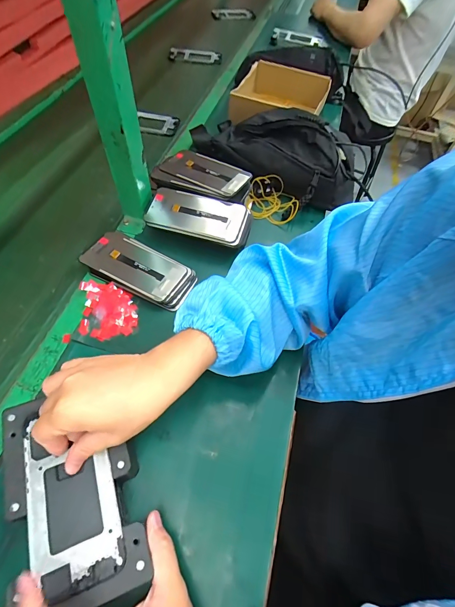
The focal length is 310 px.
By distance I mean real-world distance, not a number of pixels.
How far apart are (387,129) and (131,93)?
1337 mm

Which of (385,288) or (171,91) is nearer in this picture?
(385,288)

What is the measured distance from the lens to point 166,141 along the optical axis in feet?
2.322

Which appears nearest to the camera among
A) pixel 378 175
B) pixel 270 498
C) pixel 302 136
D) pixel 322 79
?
pixel 270 498

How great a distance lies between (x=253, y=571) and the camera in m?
0.299

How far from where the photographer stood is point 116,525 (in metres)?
0.278

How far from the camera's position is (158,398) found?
0.277 m

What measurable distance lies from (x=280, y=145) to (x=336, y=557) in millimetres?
627

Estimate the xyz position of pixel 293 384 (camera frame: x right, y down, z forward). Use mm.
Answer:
(88, 107, 411)

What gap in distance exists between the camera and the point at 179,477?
0.346 meters

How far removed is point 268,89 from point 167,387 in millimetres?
859

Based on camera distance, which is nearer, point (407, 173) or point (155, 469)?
point (155, 469)

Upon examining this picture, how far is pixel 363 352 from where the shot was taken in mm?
315

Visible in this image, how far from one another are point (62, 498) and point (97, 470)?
0.037 meters

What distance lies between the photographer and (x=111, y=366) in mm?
288

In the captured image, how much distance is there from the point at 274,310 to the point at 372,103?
1261mm

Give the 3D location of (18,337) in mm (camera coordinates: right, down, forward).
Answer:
(-292, 48, 431)

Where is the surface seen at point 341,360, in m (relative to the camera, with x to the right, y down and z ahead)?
(0.124, 0.063, 0.339)

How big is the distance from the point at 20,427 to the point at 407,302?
15.48 inches

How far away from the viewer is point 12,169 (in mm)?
560

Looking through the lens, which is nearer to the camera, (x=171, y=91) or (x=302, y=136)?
(x=302, y=136)

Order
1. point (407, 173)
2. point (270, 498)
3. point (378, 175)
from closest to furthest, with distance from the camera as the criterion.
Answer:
point (270, 498), point (378, 175), point (407, 173)

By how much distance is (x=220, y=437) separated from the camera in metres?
0.369
